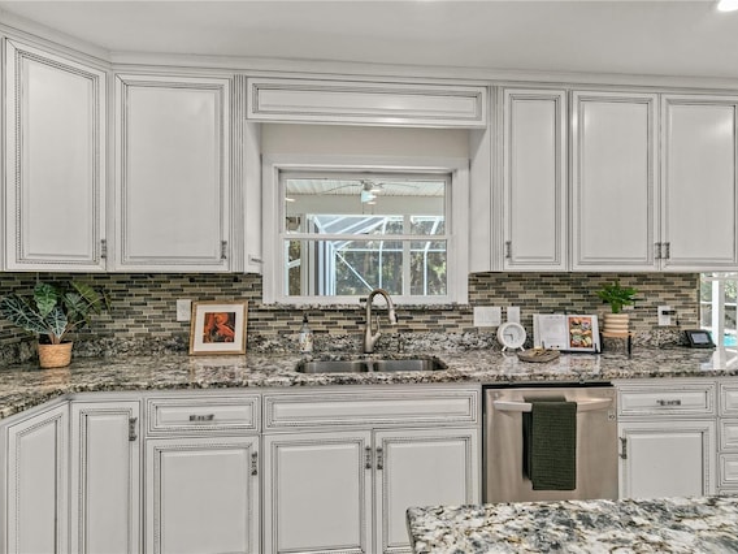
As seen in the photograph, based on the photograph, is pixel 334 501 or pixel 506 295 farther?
pixel 506 295

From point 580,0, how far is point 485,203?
100 centimetres

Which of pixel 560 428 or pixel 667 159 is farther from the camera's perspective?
pixel 667 159

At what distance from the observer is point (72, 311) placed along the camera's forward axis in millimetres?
2417

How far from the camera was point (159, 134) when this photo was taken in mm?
2376

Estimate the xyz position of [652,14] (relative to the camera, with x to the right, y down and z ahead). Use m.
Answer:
(1.16, -1.07, 2.00)

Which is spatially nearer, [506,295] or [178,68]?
[178,68]

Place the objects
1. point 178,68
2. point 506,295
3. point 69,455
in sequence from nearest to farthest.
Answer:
point 69,455, point 178,68, point 506,295

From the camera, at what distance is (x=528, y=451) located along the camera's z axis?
2.11m

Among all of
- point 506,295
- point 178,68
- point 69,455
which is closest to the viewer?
point 69,455

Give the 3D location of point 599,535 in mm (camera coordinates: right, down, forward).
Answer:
(348, 390, 743)

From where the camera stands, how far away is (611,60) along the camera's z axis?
7.89ft

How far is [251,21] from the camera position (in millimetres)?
2088

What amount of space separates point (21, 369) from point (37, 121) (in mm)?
1082

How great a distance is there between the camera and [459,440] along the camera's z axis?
7.03ft

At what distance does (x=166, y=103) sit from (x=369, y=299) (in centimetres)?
137

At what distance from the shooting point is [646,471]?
220 cm

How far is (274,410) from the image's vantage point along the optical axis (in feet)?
6.83

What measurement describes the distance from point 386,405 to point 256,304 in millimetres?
1021

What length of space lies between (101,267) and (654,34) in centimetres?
268

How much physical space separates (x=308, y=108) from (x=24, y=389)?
5.53ft

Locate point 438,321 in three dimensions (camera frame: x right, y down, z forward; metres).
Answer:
(0.40, 0.26, 2.83)

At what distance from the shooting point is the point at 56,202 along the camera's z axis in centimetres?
219
